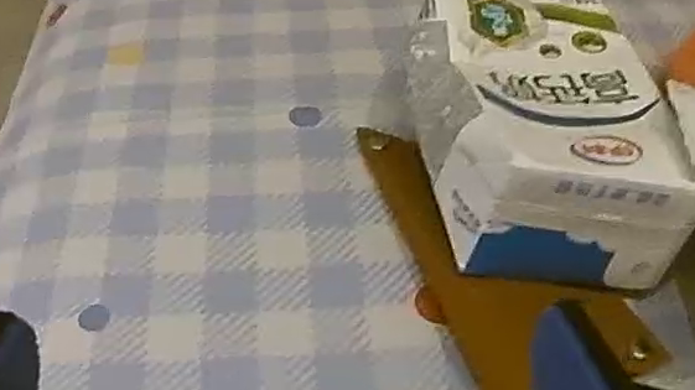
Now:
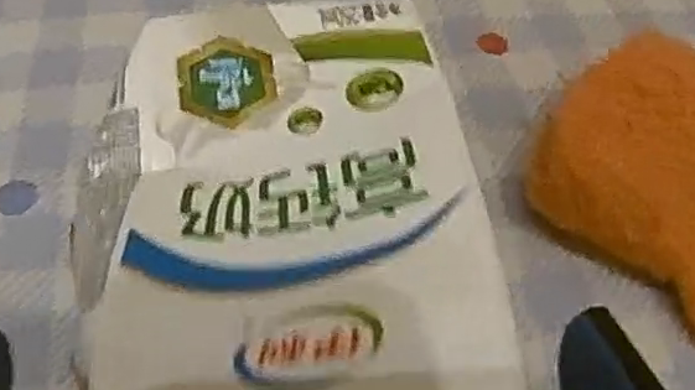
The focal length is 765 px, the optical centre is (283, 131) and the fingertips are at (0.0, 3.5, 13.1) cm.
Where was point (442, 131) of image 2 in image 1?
[636, 69]
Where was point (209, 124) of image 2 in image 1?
[490, 42]
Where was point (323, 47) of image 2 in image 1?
[553, 12]
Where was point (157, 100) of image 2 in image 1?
[458, 20]
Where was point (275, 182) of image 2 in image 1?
[542, 79]
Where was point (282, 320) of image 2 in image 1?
[587, 138]
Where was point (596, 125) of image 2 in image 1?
[688, 78]
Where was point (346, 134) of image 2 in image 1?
[577, 62]
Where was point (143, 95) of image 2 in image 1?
[449, 15]
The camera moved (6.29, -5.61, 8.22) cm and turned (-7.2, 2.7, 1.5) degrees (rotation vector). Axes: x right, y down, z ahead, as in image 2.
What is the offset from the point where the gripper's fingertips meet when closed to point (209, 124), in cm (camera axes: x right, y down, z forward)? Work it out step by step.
In image 1: (490, 42)
Lens distortion: small
Without the rotation = (490, 42) rotated by (7.2, -2.7, -1.5) degrees = (452, -61)
Shift in x = 452 − 209 = 243 px
Pixels from centre = 452 − 283 = 169 px
Depth = (focal length × move right − pixels from centre × move ahead) ÷ shift = (765 × 6.29 − 169 × 8.22) ÷ 243 = (4811.85 − 1389.18) ÷ 243 = 3422.67 ÷ 243 = 14.1 cm
Right of the camera = (x − centre x) × depth ÷ focal length = (209 − 283) × 14.1 ÷ 765 = -1.4 cm
Down from the camera = (y − centre y) × depth ÷ focal length = (124 − 131) × 14.1 ÷ 765 = -0.1 cm
From the fingertips = (right, down, depth) − fingertips = (-1.4, -0.1, 14.1) − (0.0, 3.5, 13.1) = (-1.4, -3.6, 1.0) cm
Between the fingers? no
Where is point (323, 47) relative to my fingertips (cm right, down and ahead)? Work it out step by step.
In image 1: (553, 12)
Lens distortion: too large to triangulate
Depth ≈ 16.3 cm
Right of the camera = (x − centre x) × depth ÷ focal length = (323 − 283) × 16.3 ÷ 765 = 0.9 cm
Down from the camera = (y − centre y) × depth ÷ focal length = (47 − 131) × 16.3 ÷ 765 = -1.8 cm
From the fingertips = (right, down, depth) − fingertips = (0.9, -1.8, 16.3) − (0.0, 3.5, 13.1) = (0.9, -5.3, 3.2) cm
Between the fingers? no
